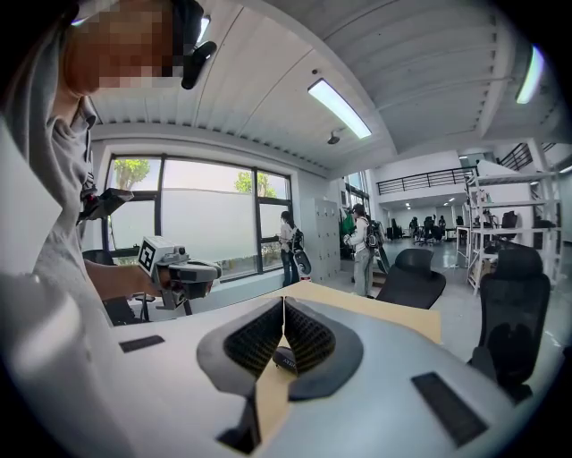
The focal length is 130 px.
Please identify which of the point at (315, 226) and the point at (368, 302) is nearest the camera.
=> point at (368, 302)
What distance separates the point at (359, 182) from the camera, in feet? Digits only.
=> 15.6
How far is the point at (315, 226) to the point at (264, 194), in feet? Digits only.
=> 4.1
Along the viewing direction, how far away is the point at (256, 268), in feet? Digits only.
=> 8.7
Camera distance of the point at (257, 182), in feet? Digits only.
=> 9.0
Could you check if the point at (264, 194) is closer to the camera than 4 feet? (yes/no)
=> No.
